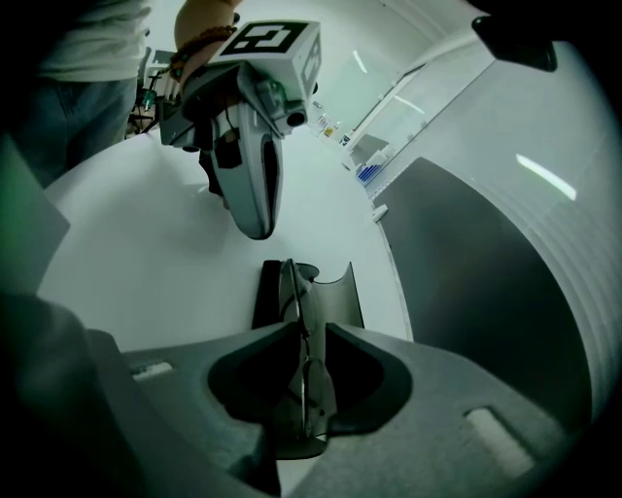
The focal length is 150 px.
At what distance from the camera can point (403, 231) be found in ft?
1.096

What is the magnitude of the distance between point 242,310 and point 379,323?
197 millimetres

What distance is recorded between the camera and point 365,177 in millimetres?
659

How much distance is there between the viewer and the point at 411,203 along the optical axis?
347 millimetres

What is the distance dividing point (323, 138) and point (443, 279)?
1.177 meters

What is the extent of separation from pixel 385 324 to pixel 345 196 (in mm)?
355

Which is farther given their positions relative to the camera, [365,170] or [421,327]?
[365,170]

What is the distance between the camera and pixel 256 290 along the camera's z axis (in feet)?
0.448

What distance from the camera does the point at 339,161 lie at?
713 millimetres

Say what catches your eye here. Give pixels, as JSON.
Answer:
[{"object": "white table", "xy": [147, 264]}, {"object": "folded glasses", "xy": [309, 388]}, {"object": "open glasses case", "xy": [332, 289]}, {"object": "large dark panel", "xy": [486, 293]}]

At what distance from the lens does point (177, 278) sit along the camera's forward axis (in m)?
0.100

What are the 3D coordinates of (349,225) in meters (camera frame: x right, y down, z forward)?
(0.085, -0.056, 0.331)

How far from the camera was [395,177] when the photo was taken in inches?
18.78

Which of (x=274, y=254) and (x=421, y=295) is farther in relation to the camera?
(x=421, y=295)

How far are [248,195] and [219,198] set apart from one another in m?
0.113

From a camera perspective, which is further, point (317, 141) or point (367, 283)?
point (317, 141)

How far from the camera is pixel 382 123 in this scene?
91.5 cm

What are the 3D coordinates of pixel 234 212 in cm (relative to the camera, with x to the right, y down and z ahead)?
(-5.9, -2.8, 10.2)
